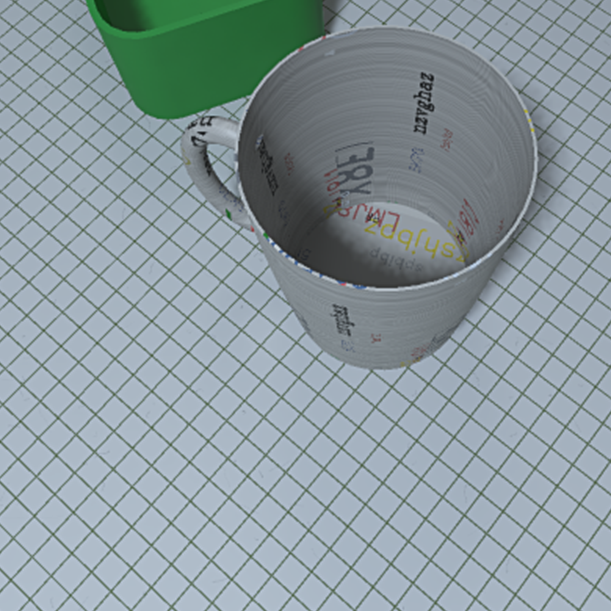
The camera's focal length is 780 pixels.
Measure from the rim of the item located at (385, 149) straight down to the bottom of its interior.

119 millimetres

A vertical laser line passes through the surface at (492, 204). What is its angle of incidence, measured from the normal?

86 deg

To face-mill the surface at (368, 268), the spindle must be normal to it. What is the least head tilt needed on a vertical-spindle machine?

0 deg

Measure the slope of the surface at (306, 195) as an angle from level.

85 deg

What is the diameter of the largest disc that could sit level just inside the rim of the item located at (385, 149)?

95 millimetres

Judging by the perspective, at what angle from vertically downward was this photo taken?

20 deg

